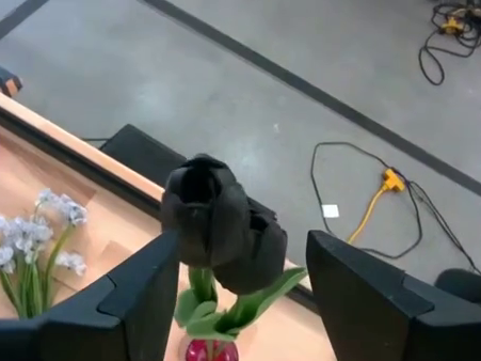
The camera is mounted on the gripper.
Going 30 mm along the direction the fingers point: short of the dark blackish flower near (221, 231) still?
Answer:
no
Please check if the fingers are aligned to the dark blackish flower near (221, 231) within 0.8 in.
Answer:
yes
